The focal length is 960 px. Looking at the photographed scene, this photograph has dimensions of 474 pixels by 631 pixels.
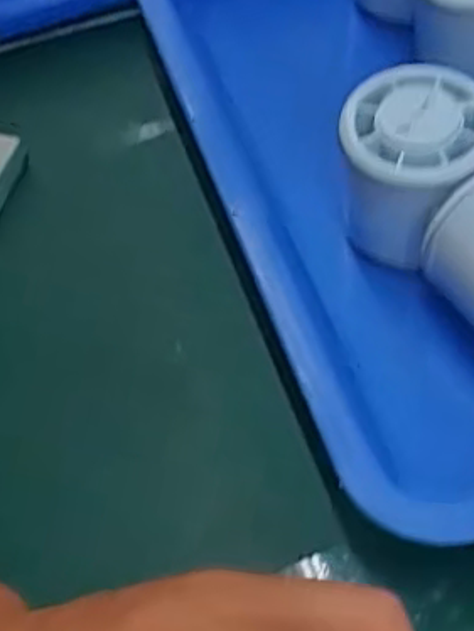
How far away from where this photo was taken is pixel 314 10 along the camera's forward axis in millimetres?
478

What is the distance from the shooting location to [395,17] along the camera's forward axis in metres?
0.45

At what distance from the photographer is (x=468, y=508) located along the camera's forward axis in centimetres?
29.9

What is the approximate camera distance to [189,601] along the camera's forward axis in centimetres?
23.3

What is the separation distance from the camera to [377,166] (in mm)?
345

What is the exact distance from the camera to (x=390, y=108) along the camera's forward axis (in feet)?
1.18

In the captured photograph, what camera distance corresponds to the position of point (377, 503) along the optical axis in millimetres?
302

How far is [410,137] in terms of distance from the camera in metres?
0.35

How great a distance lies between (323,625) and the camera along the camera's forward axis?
0.22 meters
